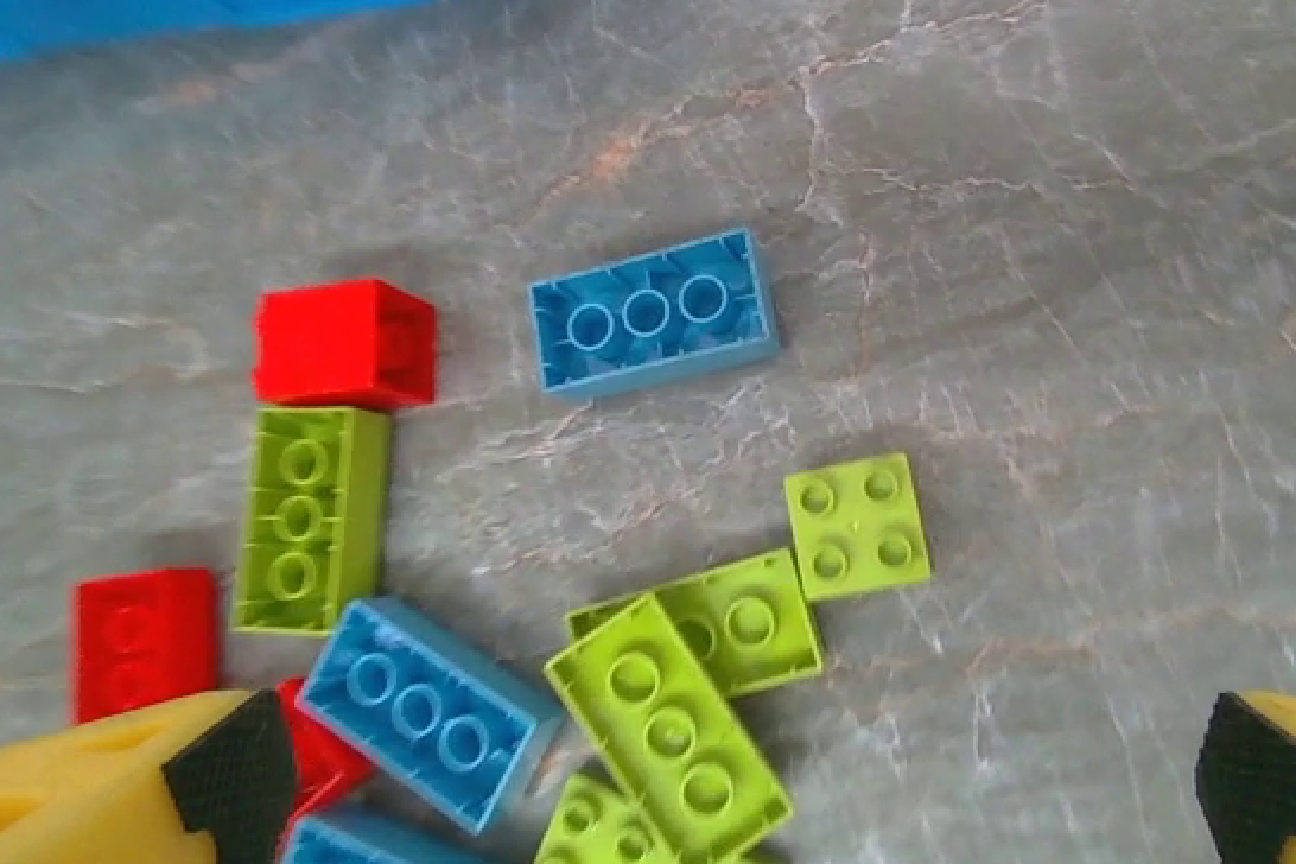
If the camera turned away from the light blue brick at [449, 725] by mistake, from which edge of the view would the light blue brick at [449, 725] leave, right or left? left
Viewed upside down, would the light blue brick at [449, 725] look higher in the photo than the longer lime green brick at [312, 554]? yes
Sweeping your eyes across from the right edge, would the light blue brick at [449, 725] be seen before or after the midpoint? after
